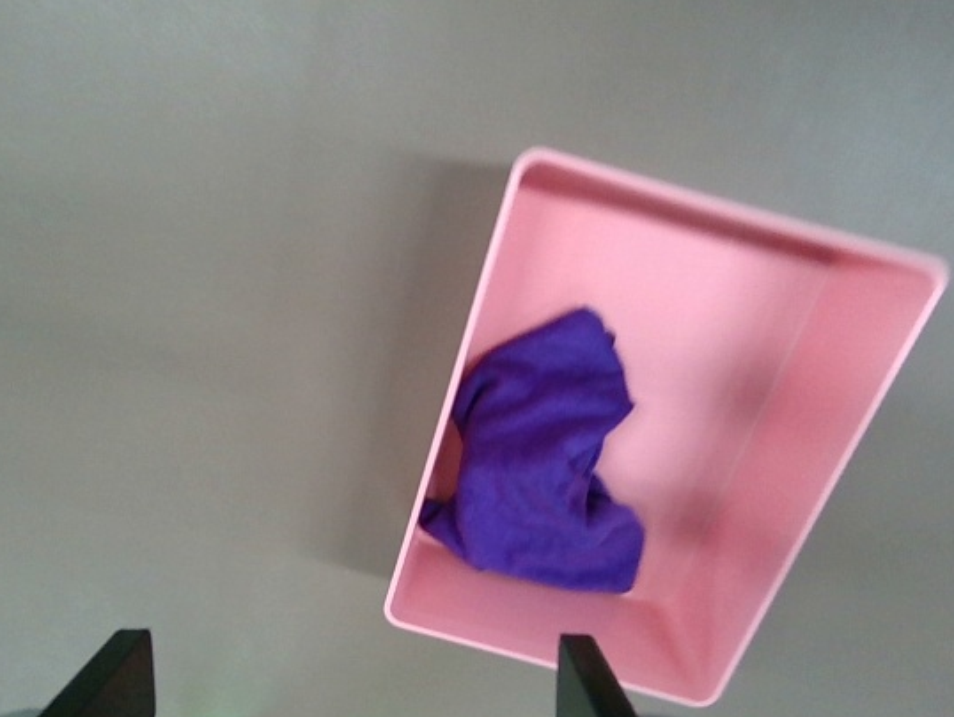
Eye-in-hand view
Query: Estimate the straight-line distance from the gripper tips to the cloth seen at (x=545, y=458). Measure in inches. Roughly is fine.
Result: about 13 in
